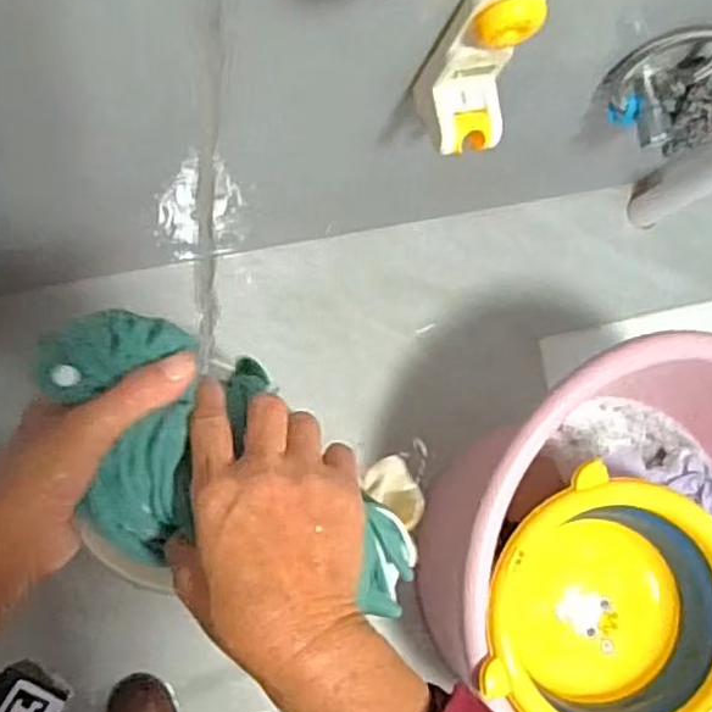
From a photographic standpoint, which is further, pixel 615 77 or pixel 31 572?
pixel 615 77

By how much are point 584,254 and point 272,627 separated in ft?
3.439

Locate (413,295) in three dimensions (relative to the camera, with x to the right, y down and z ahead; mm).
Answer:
(77, -78, 1111)

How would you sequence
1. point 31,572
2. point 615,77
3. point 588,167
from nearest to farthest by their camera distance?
point 31,572 < point 615,77 < point 588,167

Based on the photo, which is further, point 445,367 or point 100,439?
point 445,367

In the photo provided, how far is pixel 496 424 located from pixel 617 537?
240mm

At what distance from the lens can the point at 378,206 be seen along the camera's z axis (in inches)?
42.30

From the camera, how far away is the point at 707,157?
3.679ft

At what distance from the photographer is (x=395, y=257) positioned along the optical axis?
1096mm

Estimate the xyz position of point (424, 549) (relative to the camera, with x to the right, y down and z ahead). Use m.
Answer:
(0.100, 0.286, 1.111)

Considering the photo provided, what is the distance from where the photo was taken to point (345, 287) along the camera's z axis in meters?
1.113

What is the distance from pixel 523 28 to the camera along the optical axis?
0.614m

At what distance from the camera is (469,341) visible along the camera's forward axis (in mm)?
1104

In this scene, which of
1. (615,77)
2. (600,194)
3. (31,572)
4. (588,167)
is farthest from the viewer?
(600,194)

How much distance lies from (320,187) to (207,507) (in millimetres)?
810

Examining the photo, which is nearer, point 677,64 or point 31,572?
point 31,572

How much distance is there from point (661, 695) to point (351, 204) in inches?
28.13

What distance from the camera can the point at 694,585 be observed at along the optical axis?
2.848ft

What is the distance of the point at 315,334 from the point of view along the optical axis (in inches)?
44.63

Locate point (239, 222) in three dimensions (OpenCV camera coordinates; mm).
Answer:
(-162, -176, 1075)

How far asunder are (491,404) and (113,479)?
2.698 feet

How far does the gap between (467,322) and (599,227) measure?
281mm

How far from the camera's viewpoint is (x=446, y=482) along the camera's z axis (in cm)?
112.9
